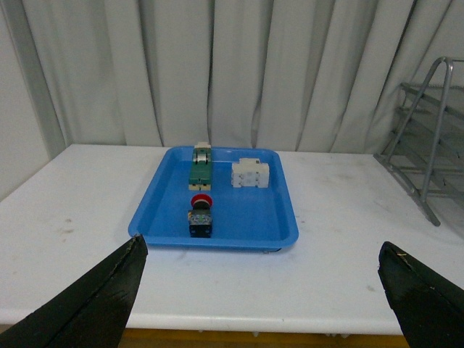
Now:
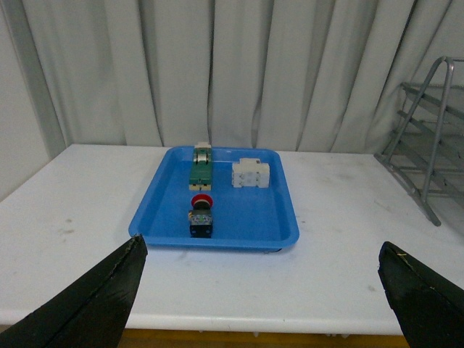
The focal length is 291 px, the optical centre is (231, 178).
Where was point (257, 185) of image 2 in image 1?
[256, 186]
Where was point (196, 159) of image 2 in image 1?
[195, 159]
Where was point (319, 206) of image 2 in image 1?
[318, 206]
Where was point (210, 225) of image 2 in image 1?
[210, 224]
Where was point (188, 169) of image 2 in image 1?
[188, 169]
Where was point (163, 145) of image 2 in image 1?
[163, 145]
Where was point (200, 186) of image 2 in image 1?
[200, 186]
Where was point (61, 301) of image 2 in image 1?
on the gripper
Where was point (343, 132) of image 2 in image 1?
[342, 132]
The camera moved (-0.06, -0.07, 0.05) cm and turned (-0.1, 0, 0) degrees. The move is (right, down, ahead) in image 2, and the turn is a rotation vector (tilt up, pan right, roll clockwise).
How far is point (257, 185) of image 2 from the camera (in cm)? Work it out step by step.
In image 1: (256, 186)
Lens distortion: small
Corrected for the turn = (256, 186) rotated by (0.1, 0, 0) degrees = (256, 185)
Shift in x = 256 − 257 = -1 px, too small to triangulate
Depth by eye ≈ 61.1 cm
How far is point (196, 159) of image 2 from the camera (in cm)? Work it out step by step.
In image 1: (195, 159)
Lens distortion: small
Corrected for the turn = (195, 159) rotated by (0.1, 0, 0) degrees = (195, 158)
Shift in x = 195 − 196 = -1 px, too small to triangulate
Depth by eye ≈ 64.4 cm
